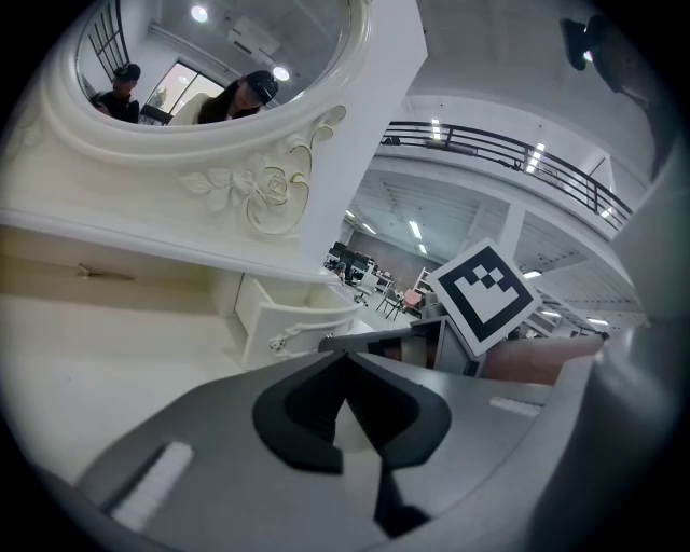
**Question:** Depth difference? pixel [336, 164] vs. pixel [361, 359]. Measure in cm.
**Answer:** 27.2 centimetres

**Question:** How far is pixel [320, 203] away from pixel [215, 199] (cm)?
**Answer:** 24.3 centimetres

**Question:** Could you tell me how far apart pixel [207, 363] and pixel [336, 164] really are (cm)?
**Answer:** 45.5 centimetres

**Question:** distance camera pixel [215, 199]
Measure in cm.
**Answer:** 19.2 centimetres

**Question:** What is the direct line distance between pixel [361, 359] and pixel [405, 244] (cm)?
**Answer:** 539.2 centimetres

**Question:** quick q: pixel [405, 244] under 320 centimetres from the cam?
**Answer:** No

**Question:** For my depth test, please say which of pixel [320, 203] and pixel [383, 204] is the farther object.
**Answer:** Pixel [383, 204]

